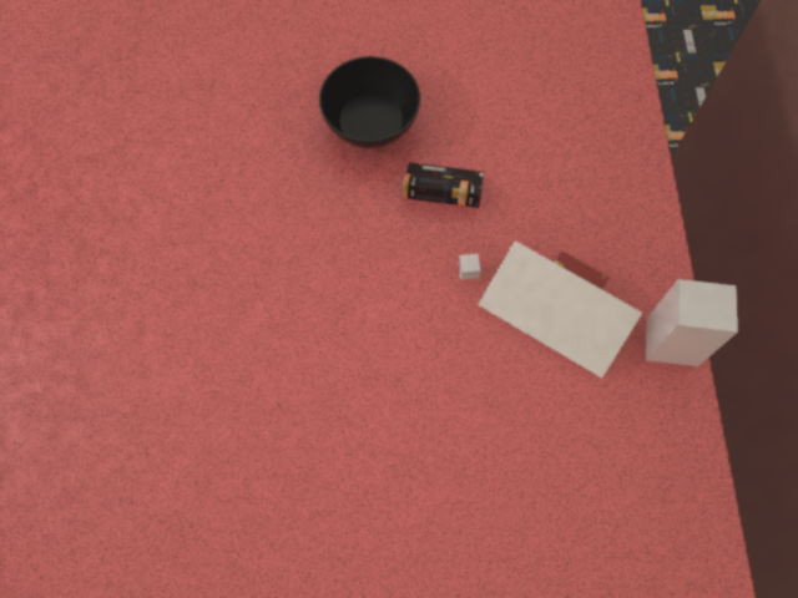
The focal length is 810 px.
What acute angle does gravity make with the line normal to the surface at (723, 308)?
0 degrees
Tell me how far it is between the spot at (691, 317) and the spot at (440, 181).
340 mm
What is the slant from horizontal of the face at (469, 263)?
0 degrees
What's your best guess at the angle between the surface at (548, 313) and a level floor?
28 degrees
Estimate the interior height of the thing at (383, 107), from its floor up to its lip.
47 mm
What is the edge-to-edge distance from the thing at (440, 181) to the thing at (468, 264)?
72 mm
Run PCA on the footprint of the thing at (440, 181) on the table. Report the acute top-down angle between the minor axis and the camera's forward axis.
8 degrees
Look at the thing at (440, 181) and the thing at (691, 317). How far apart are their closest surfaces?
240 mm
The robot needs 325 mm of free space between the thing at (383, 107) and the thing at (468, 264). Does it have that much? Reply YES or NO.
NO
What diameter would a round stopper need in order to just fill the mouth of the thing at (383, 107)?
120 mm
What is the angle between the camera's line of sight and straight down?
22 degrees
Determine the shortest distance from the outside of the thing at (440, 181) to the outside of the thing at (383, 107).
31 mm
